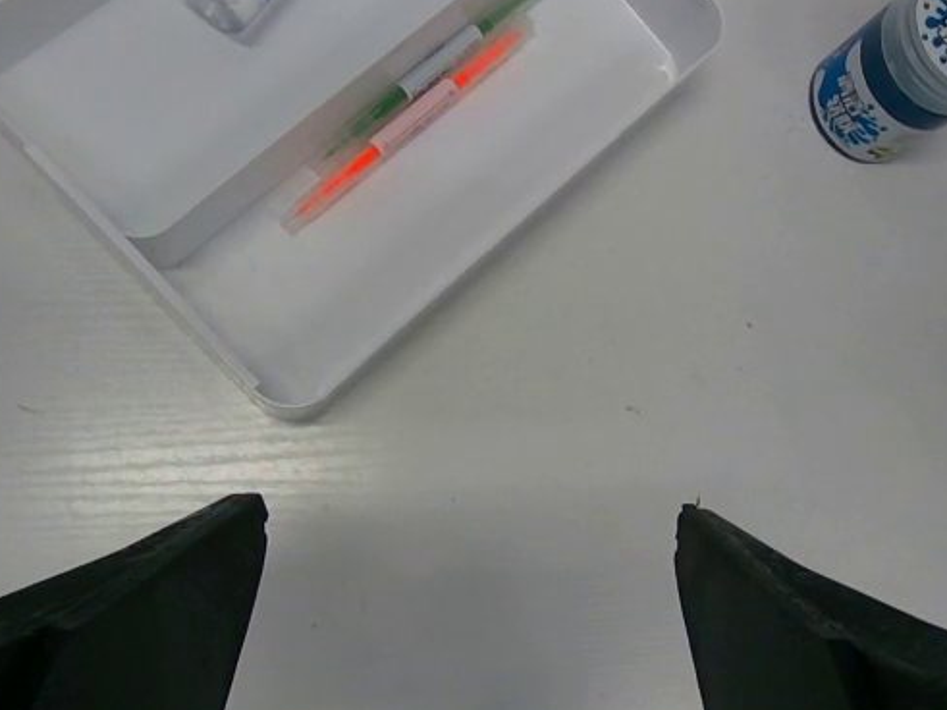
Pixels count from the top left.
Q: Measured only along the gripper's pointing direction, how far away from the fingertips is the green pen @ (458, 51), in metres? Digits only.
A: 0.267
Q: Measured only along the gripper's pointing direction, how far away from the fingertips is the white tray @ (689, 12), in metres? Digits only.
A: 0.292
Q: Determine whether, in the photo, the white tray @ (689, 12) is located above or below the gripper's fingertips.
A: Above.
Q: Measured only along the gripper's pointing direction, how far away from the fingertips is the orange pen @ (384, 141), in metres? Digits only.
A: 0.225
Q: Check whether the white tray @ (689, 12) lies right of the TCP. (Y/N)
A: Y.
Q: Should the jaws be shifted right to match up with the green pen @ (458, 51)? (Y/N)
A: N.
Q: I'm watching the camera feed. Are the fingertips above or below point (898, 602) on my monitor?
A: Above.
